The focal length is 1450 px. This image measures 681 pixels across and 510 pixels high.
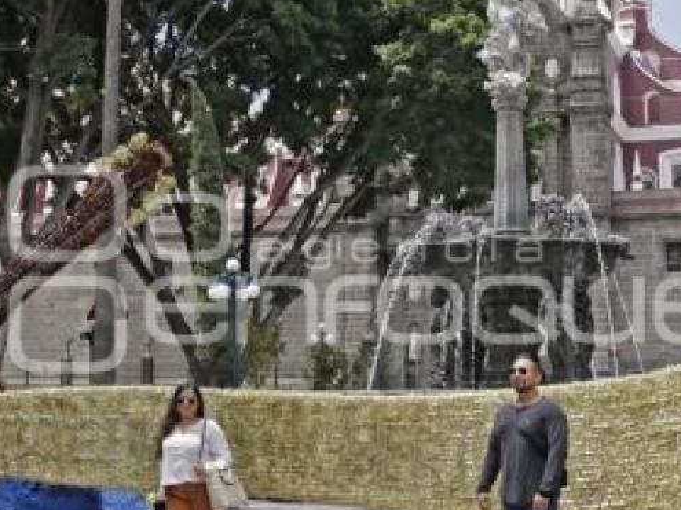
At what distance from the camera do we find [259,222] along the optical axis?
42.5 m

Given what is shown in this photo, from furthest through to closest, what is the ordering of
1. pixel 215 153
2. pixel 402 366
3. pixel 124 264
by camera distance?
pixel 124 264
pixel 402 366
pixel 215 153

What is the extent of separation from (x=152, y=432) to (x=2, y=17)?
1723cm

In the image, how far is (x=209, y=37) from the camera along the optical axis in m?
26.5

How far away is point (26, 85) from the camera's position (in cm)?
2465

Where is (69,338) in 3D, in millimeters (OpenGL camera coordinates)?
(-8497, -2631, -45188)

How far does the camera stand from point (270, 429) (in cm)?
869

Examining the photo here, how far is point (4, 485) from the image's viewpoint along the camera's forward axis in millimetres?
8807

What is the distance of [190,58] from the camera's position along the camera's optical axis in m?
25.9

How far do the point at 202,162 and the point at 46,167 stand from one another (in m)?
3.75

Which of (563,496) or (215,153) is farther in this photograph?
(215,153)

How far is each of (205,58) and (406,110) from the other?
3791mm

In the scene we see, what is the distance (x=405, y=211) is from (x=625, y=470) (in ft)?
112

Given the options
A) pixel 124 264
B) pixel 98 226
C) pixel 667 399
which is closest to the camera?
pixel 667 399

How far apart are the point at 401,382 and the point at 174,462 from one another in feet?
92.3

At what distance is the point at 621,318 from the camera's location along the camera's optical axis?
42379 millimetres

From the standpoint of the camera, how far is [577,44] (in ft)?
144

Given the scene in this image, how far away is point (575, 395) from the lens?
26.5 feet

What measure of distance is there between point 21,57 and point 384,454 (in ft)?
57.2

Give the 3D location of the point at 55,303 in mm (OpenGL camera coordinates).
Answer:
(-9082, -1535, -45959)

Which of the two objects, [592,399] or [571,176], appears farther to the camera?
[571,176]

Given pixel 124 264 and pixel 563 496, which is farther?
pixel 124 264

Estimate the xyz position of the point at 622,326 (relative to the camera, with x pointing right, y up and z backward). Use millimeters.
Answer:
(8122, -2063, -42064)
